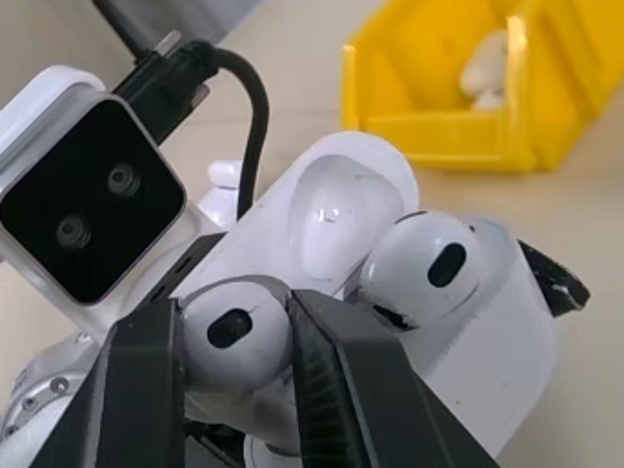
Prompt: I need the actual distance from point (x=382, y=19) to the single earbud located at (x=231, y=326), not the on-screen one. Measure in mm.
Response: Around 348 mm

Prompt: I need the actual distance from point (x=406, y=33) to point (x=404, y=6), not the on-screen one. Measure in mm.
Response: Around 16 mm

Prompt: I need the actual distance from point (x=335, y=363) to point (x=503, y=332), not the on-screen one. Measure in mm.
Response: Around 48 mm

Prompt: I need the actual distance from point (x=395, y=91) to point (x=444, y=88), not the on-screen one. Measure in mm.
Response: Around 37 mm

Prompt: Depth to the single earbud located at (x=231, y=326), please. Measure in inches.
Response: Around 4.1 in

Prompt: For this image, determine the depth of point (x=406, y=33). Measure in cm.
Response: Around 43.3 cm

